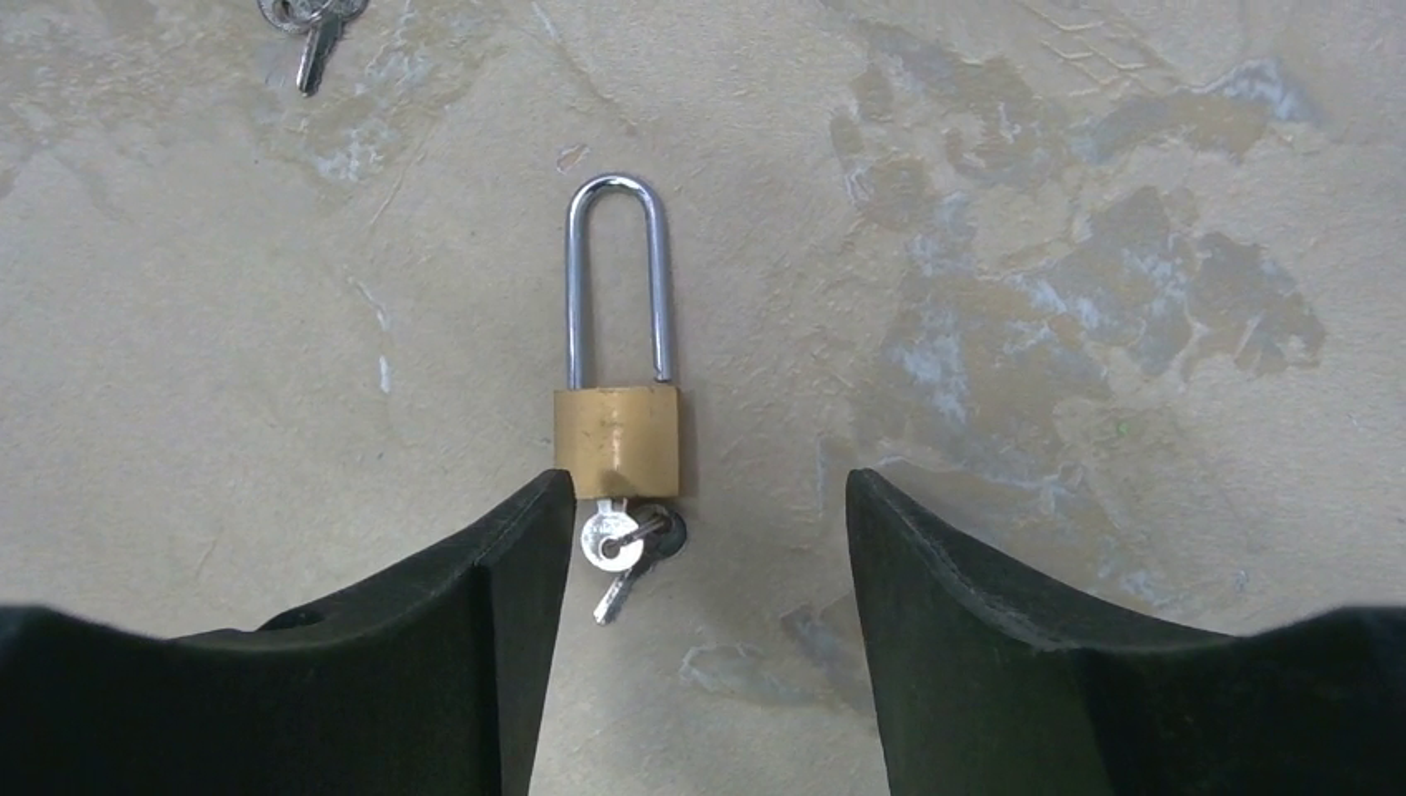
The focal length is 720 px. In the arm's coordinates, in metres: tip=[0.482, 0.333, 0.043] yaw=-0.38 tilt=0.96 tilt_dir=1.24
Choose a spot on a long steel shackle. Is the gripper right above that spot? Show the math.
Long steel shackle: pixel (617, 274)
Going straight down, the gripper lands at: (717, 478)
Error right in the picture: about -0.025 m
Error up in the picture: about 0.051 m
Picture right, in the arm's axes = (cos(yaw), sin(yaw)) = (cos(-0.38), sin(-0.38)) = (0.929, -0.371)
Picture up, in the arm's axes = (-sin(yaw), cos(yaw)) = (0.371, 0.929)
Move = error right * picture right + error up * picture up = -0.025 * (0.929, -0.371) + 0.051 * (0.371, 0.929) = (-0.004, 0.057) m
Goal = tip + move = (0.482, 0.333) + (-0.004, 0.057) = (0.478, 0.390) m
Distance to move = sqrt((-0.004)^2 + 0.057^2) = 0.057 m
Lined up (within 0.02 m)? 0.057 >= 0.02, so no
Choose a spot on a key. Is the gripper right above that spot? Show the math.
Key: pixel (610, 548)
Going straight down, the gripper lands at: (717, 478)
Error right in the picture: about -0.025 m
Error up in the picture: about -0.016 m
Picture right, in the arm's axes = (cos(yaw), sin(yaw)) = (cos(-0.38), sin(-0.38)) = (0.929, -0.371)
Picture up, in the arm's axes = (-sin(yaw), cos(yaw)) = (0.371, 0.929)
Move = error right * picture right + error up * picture up = -0.025 * (0.929, -0.371) + (-0.016) * (0.371, 0.929) = (-0.029, -0.006) m
Goal = tip + move = (0.482, 0.333) + (-0.029, -0.006) = (0.453, 0.327) m
Distance to move = sqrt((-0.029)^2 + (-0.006)^2) = 0.030 m
Lined up (within 0.02 m)? 0.030 >= 0.02, so no
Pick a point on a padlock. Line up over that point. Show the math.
Padlock: pixel (617, 440)
Going straight down, the gripper lands at: (717, 478)
Error right in the picture: about -0.022 m
Error up in the picture: about 0.009 m
Picture right, in the arm's axes = (cos(yaw), sin(yaw)) = (cos(-0.38), sin(-0.38)) = (0.929, -0.371)
Picture up, in the arm's axes = (-sin(yaw), cos(yaw)) = (0.371, 0.929)
Move = error right * picture right + error up * picture up = -0.022 * (0.929, -0.371) + 0.009 * (0.371, 0.929) = (-0.017, 0.017) m
Goal = tip + move = (0.482, 0.333) + (-0.017, 0.017) = (0.465, 0.350) m
Distance to move = sqrt((-0.017)^2 + 0.017^2) = 0.024 m
Already lined up (within 0.02 m)? 0.024 >= 0.02, so no
